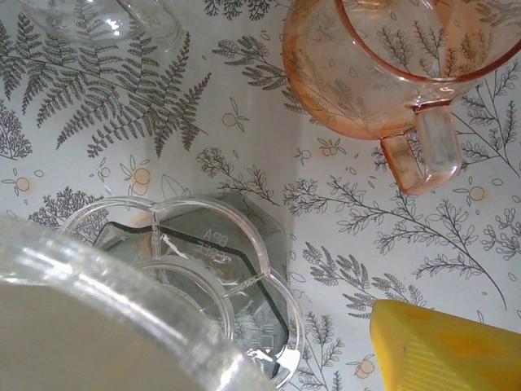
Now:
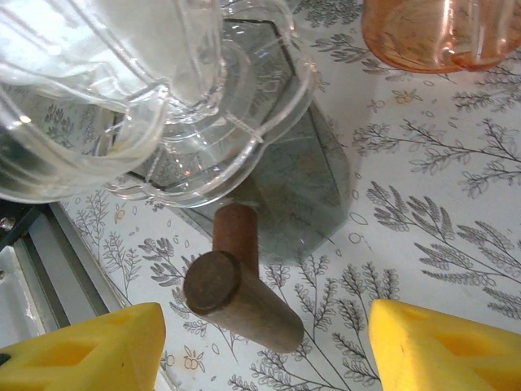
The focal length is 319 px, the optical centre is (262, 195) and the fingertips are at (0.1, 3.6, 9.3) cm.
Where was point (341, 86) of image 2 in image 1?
[262, 125]
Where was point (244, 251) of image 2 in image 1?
out of view
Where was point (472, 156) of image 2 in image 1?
[385, 217]
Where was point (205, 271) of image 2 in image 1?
out of view
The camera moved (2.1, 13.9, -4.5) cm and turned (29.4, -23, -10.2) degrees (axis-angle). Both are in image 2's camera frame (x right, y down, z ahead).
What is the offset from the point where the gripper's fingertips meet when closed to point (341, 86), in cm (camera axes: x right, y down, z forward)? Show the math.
Same point in image 1: (262, 125)
Lens distortion: small
Without the rotation = (262, 125) rotated by (-29.4, 23, 10.2) degrees = (400, 310)
Disparity in y = 310 − 86 = 224 px
Pixels from centre = 310 − 195 = 115 px
Depth = (focal length × move down − pixels from centre × move ahead) / disparity = (319 × 13.9 − 115 × (-4.5)) / 224 = (4434.1 − (-517.5)) / 224 = 4951.6 / 224 = 22.1 cm
Right of the camera = (x − centre x) × depth / focal length = (341 − 262) × 22.1 / 319 = 5.5 cm
Down from the camera = (y − centre y) × depth / focal length = (86 − 195) × 22.1 / 319 = -7.6 cm
From the fingertips = (right, down, depth) − fingertips = (5.5, -7.6, 22.1) − (0.1, 3.6, 9.3) = (5.4, -11.2, 12.8) cm
Between the fingers? no
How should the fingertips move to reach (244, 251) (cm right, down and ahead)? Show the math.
Same point in image 1: out of view, so can't triangulate
Estimated depth ≈ 10.7 cm
Right of the camera = (x − centre x) × depth / focal length = (244 − 262) × 10.7 / 319 = -0.6 cm
Down from the camera = (y − centre y) × depth / focal length = (251 − 195) × 10.7 / 319 = 1.9 cm
From the fingertips = (right, down, depth) − fingertips = (-0.6, 1.9, 10.7) − (0.1, 3.6, 9.3) = (-0.7, -1.7, 1.4) cm
Between the fingers? no
